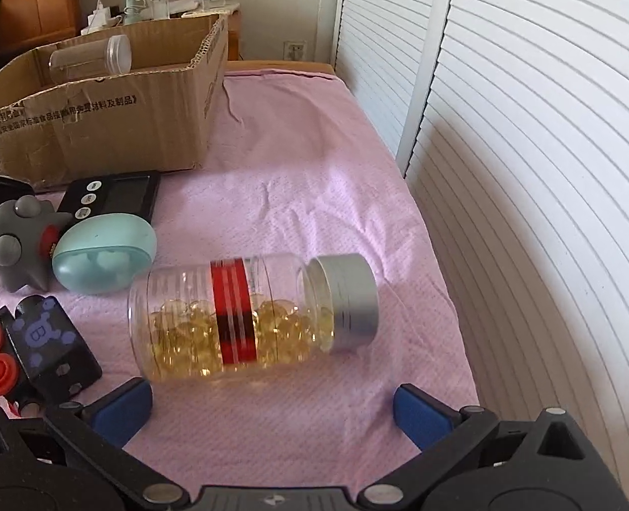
The point at 367,305 vs the point at 308,133: is the first one nearer the camera? Return JSON.

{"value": true}

The point at 106,392 vs the point at 424,256: is the first one nearer the camera? Return JSON.

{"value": true}

The point at 274,332 vs the point at 168,87: is the first one nearer the camera? Return JSON.

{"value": true}

distance from camera to the point at 1,70? Measure in mm. No need to be exact. Return JSON.

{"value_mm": 265}

